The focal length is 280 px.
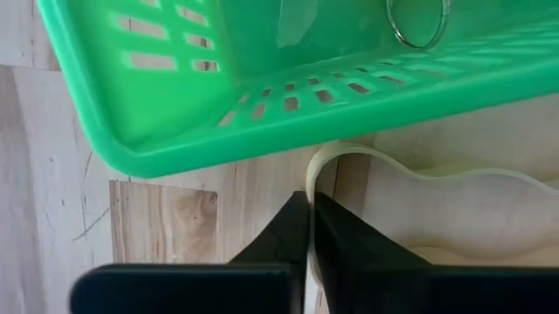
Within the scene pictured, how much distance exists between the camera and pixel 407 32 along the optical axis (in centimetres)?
8.5

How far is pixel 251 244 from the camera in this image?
0.066m

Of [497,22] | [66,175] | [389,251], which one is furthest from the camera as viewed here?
[66,175]

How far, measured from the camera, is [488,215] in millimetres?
98

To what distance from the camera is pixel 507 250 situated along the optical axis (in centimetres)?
10.1

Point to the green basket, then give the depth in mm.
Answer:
(263, 131), 39 mm

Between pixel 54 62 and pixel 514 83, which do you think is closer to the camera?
pixel 514 83

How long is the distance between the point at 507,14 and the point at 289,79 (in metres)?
0.067

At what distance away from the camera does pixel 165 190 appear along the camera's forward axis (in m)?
0.103

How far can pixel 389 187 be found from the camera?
98mm

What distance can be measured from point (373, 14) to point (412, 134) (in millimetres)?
39

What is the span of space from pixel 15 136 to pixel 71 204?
30mm

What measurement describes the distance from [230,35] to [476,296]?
0.286ft

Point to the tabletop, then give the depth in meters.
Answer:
(158, 219), 0.106 meters

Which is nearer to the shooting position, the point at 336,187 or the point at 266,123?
the point at 266,123

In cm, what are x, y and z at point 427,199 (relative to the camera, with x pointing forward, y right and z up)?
(9.8, 5.1, -1.4)

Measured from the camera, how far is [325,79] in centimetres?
7.5

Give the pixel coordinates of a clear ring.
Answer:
[418, 27]

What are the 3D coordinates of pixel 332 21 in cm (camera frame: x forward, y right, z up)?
(8.5, 1.5, 4.2)

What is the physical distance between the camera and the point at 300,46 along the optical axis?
0.088 m
